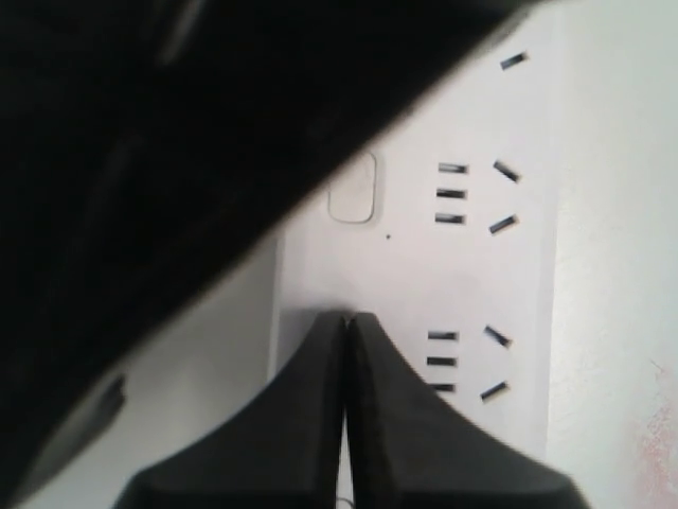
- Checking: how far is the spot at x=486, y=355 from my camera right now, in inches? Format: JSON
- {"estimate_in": 5.1}
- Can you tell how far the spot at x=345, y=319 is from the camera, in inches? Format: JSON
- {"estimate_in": 4.8}
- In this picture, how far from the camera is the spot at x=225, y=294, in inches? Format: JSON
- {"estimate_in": 5.2}
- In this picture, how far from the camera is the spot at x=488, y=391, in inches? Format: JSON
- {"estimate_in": 5.1}
